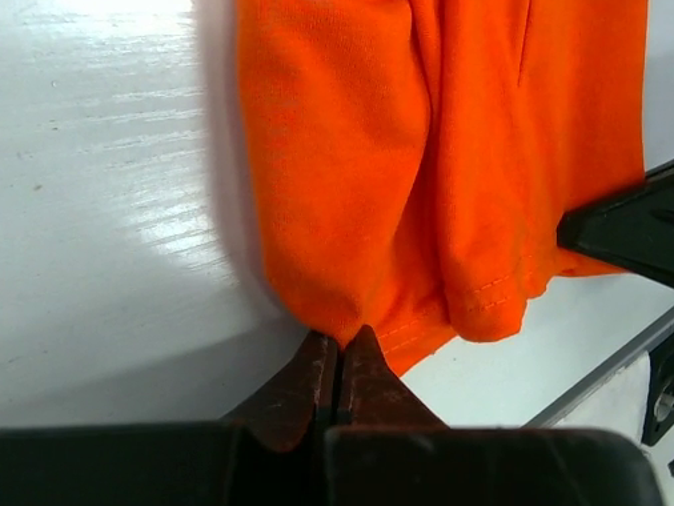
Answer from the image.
Tell me how far into the scene the spot at pixel column 408, row 187 sits, measured from the camera. Measure in centimetres. Measured from the camera, the spot at pixel column 408, row 187 is 14.0cm away.
Which is the more distant of the spot at pixel column 652, row 24 and the spot at pixel column 47, row 340? Between the spot at pixel column 652, row 24 and the spot at pixel column 47, row 340, the object deeper in the scene is the spot at pixel column 652, row 24.
how far apart the spot at pixel column 47, row 340 and the spot at pixel column 67, row 127
Measure in centimetres. The distance separating the spot at pixel column 47, row 340 and the spot at pixel column 67, row 127 is roughly 4.2cm.
7.1cm — is the spot at pixel column 315, row 225 closer than that to the camera? no
Camera-to-spot at pixel column 67, row 127 range (centimetres)? The spot at pixel column 67, row 127 lies at roughly 10.3cm from the camera.
Please estimate how far the spot at pixel column 91, row 159 lies from the spot at pixel column 315, row 225. Measure in centimetres. The distance of the spot at pixel column 91, row 159 from the spot at pixel column 315, row 225 is about 5.0cm.
Looking at this photo, what's the depth of the spot at pixel column 472, row 35 (centimetres)? The spot at pixel column 472, row 35 lies at roughly 13.9cm from the camera.
What's the range from the camera to the spot at pixel column 91, row 159 (centimetres)? The spot at pixel column 91, row 159 appears at a camera distance of 10.6cm.
